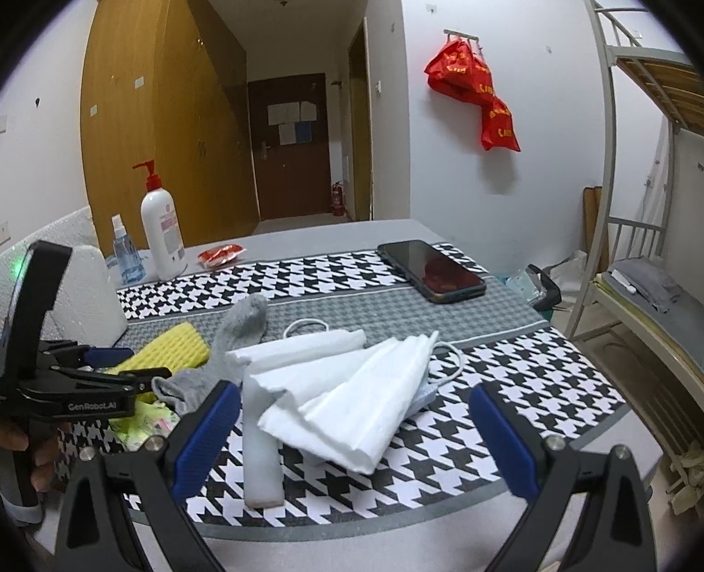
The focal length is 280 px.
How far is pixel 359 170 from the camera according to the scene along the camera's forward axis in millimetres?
2637

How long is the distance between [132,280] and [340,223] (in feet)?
10.057

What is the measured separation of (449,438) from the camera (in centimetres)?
14.7

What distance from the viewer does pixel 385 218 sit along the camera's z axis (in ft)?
5.934

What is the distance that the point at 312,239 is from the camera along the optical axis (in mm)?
496

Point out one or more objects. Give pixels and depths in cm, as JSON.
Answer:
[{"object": "small spray bottle", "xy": [124, 257], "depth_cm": 37.9}, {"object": "phone", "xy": [431, 271], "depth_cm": 32.8}, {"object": "white foam bar", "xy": [261, 444], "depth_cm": 14.0}]

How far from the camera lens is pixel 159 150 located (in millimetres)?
1106

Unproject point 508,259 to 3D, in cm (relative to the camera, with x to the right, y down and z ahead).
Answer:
(96.5, -17.8, 153.8)

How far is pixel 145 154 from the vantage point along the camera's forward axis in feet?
3.466

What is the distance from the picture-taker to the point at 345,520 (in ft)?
0.347

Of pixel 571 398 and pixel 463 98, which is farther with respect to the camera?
pixel 463 98

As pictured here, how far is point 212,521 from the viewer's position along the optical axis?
0.098m

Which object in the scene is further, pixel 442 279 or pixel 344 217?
pixel 344 217

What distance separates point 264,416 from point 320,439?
0.092 feet

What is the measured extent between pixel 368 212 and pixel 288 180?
1512 millimetres

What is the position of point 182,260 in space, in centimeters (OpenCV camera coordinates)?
(-28.5, -4.7, 41.0)

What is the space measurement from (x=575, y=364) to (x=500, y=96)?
60.12 inches

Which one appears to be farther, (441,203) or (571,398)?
(441,203)
